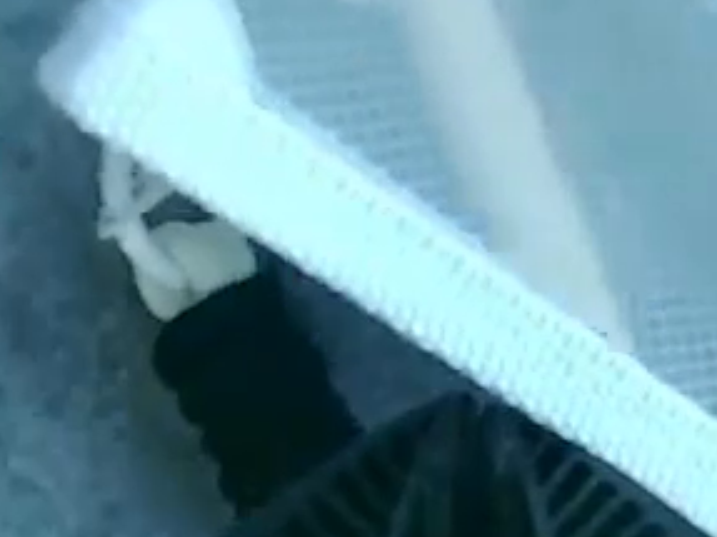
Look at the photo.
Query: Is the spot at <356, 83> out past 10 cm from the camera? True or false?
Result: true
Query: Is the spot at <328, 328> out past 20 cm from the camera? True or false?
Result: false
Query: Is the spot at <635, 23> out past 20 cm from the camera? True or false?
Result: false
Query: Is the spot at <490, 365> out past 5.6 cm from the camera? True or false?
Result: true
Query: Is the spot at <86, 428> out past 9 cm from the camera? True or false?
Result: true
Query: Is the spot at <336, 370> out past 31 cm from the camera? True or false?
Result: false
